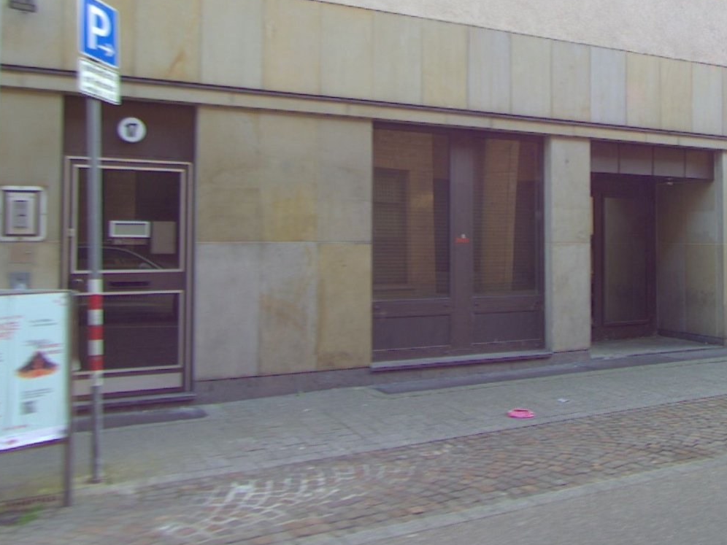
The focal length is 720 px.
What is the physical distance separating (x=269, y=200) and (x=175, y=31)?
5.86 ft

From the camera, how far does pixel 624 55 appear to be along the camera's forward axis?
9041 millimetres

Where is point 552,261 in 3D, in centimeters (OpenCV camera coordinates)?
(232, -13, 870)

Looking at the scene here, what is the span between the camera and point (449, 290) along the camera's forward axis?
8349mm

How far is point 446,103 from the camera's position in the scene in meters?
8.02

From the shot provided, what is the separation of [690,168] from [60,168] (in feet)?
26.2

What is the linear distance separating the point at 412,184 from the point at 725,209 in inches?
191

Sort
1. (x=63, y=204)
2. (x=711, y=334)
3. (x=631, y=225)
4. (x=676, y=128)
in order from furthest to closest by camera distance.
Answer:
(x=631, y=225) > (x=711, y=334) > (x=676, y=128) > (x=63, y=204)

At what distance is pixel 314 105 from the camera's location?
733 centimetres

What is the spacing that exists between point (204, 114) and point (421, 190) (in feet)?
9.16

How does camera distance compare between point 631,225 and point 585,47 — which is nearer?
point 585,47

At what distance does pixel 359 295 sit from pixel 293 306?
73 cm

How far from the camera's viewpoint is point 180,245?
710 centimetres

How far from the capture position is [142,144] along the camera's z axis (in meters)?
6.83

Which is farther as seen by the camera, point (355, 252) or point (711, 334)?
point (711, 334)

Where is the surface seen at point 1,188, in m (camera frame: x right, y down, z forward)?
(-3.08, -0.70, 6.29)

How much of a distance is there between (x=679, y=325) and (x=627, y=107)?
346 centimetres

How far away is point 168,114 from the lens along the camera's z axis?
692 cm

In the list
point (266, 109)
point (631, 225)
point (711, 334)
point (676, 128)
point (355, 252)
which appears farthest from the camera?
point (631, 225)

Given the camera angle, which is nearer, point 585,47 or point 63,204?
point 63,204

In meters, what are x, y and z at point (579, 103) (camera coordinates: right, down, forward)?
(2.71, -2.03, 8.77)

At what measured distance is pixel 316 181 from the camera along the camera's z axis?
7427 mm

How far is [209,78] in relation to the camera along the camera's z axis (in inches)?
273
